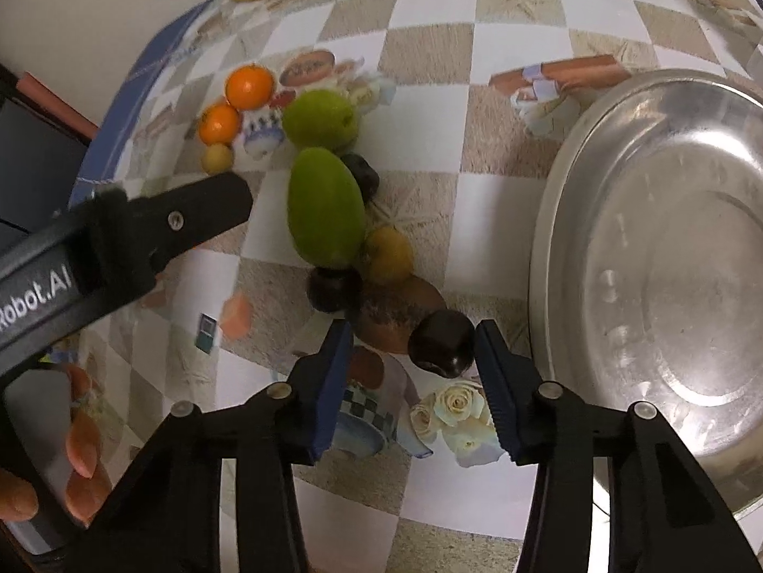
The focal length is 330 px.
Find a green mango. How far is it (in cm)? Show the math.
Pixel: (323, 202)
Endpoints: (326, 149), (326, 267)
Apparent size = 267 - 149 = 118 px
Physical size ≈ 5.3 cm
Depth = focal length · physical size / apparent size = 330 · 5.3 / 118 = 14.8 cm
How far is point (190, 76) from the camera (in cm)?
29.8
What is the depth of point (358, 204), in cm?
14.5
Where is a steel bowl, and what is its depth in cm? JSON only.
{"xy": [686, 275], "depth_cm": 12.3}
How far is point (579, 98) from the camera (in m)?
0.162
